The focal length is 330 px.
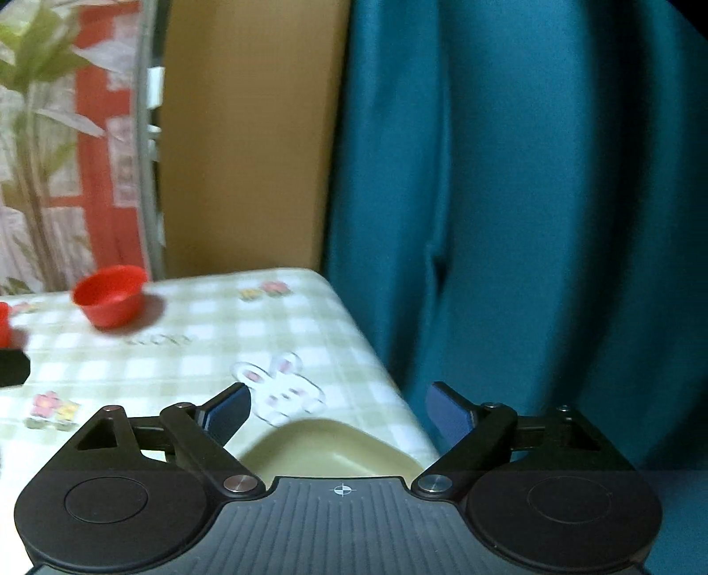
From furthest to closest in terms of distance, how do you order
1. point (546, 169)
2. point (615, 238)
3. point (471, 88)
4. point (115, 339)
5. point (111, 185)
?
1. point (111, 185)
2. point (115, 339)
3. point (471, 88)
4. point (546, 169)
5. point (615, 238)

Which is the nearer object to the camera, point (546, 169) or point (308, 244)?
point (546, 169)

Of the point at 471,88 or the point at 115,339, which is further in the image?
the point at 115,339

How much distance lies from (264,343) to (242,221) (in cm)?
25.4

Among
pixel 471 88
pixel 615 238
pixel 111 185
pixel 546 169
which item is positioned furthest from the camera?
pixel 111 185

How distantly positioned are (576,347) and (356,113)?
41.0cm

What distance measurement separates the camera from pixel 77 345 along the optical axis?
1.098 ft

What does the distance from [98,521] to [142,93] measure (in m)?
0.55

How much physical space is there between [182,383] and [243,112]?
0.40 metres

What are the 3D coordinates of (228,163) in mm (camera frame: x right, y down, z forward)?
(-174, -233, 477)

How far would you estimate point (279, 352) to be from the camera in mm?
376

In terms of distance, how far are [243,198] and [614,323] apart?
52.8cm

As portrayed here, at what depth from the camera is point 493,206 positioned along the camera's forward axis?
0.765 feet

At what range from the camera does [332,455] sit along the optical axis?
0.877 ft

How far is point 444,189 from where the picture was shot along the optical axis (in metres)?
0.32

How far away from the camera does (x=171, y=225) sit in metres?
0.50

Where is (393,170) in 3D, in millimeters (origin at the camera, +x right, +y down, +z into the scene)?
(76, -185, 412)

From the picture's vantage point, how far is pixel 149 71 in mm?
341

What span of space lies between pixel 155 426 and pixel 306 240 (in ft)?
1.70

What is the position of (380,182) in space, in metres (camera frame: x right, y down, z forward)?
(0.061, -0.173, 0.430)

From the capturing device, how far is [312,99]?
1.431ft

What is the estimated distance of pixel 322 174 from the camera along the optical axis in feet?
1.66

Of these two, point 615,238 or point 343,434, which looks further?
point 343,434
